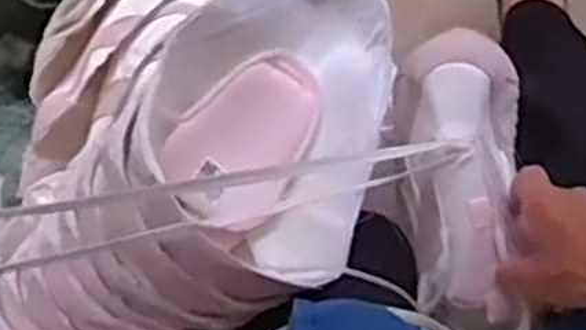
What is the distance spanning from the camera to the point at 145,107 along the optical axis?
595 mm

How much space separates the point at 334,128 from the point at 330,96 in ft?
0.07

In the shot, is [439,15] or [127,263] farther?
[439,15]

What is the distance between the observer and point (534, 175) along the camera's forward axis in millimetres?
612

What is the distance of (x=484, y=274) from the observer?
632 millimetres

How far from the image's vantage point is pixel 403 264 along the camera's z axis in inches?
26.68

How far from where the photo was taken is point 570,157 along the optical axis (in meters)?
0.74

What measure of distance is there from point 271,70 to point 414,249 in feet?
0.55

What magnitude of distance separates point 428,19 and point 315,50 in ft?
1.67

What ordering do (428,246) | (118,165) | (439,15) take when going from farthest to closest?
(439,15) > (428,246) > (118,165)

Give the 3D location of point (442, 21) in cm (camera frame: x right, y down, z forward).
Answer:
(18.2, -17.5, 112.3)

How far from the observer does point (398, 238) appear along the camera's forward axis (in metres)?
0.68

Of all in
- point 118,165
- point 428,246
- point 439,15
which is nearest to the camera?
point 118,165

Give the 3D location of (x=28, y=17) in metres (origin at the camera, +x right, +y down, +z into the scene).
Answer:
(-0.287, -0.161, 1.033)

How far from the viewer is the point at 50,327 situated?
0.64m

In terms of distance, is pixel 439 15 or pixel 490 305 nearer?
pixel 490 305

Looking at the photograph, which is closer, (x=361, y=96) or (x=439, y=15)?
(x=361, y=96)

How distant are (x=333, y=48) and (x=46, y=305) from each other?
262mm

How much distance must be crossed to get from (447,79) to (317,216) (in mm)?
133

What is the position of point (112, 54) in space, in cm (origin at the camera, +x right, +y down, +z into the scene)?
(-14.9, -9.2, 78.4)

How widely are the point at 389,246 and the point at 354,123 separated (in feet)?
0.33

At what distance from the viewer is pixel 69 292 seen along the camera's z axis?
0.64 meters

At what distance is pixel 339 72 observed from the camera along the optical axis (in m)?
0.65
